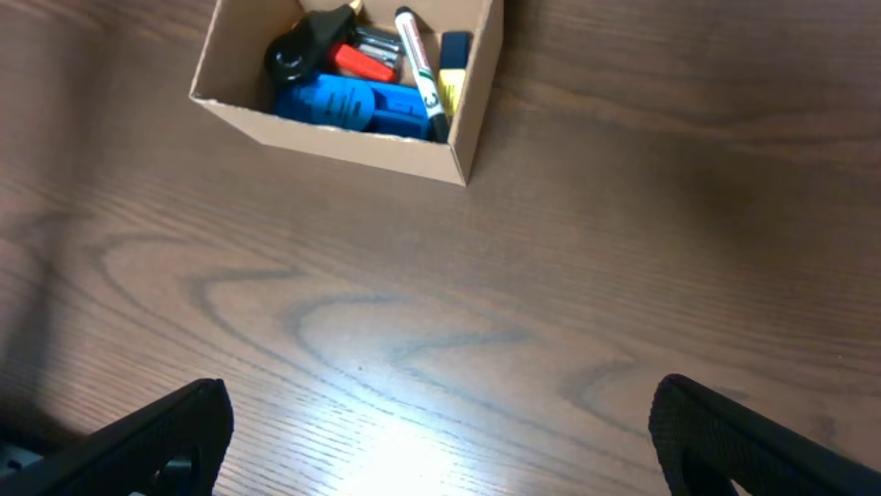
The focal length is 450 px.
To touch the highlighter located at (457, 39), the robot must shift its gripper 2 cm to the right, 7 cm up and 34 cm forward.
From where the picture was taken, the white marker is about 36 cm away.
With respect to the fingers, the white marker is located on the left.
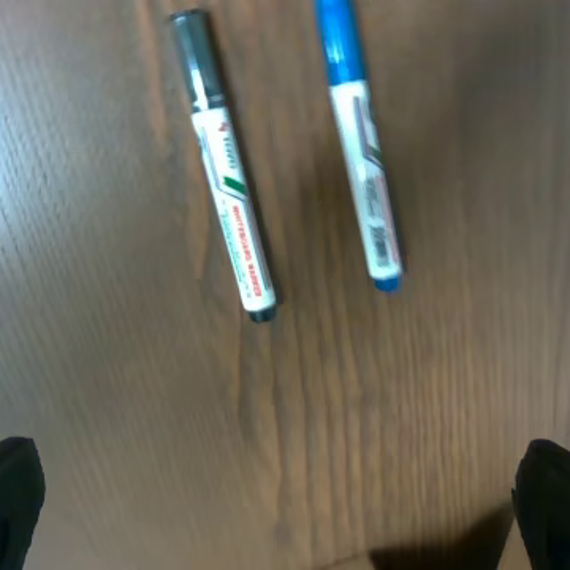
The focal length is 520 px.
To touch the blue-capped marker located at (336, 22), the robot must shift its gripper 3 cm to the right, 8 cm up and 17 cm forward.
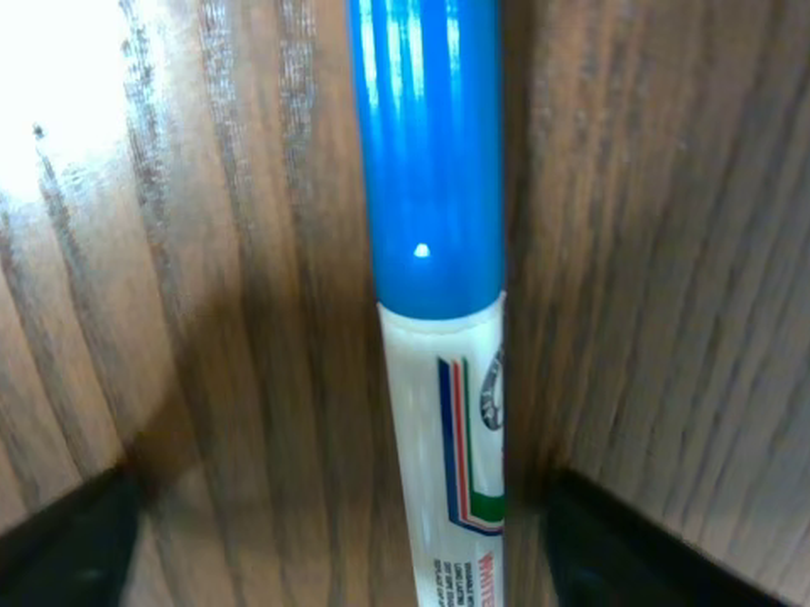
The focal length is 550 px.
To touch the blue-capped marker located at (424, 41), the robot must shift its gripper 1 cm to the right, 7 cm up and 1 cm back.
